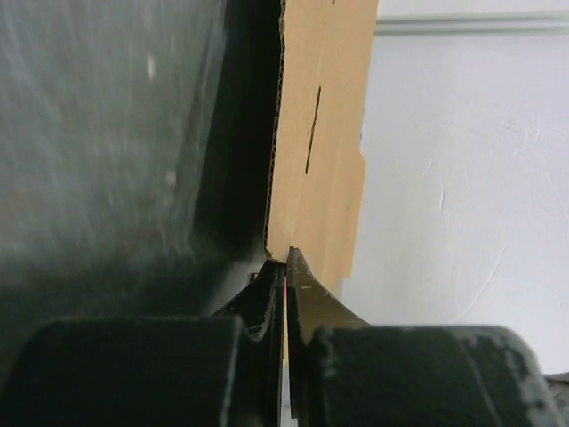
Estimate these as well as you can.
1. Say which is nearer to the lens: the point at (176, 83) or the point at (256, 208). Use a full sentence.
Out of the point at (176, 83) and the point at (256, 208), closest to the camera is the point at (176, 83).
2. What distance is the point at (150, 178) from the camera at, in centimetres? No need to be exact. Use a full sentence.
The estimated depth of the point at (150, 178) from the camera is 8 cm.
3. From the camera, how far is the point at (132, 186), in centimetres? No need to be exact. Use a full sentence.
The camera is separated from the point at (132, 186) by 7 cm.
4. which is nearer, the point at (250, 312) or the point at (437, 39)
Use a full sentence.
Between the point at (250, 312) and the point at (437, 39), the one closer to the camera is the point at (250, 312).
5. How much distance separates the camera from the point at (459, 109), in centimetres? No need to be exact. Use a full sentence.
The range from the camera to the point at (459, 109) is 68 cm.
6. Distance, the point at (250, 312) to the point at (176, 83), in centimetres? No need to be exact. Use a full sentence.
The Euclidean distance from the point at (250, 312) to the point at (176, 83) measures 6 cm.
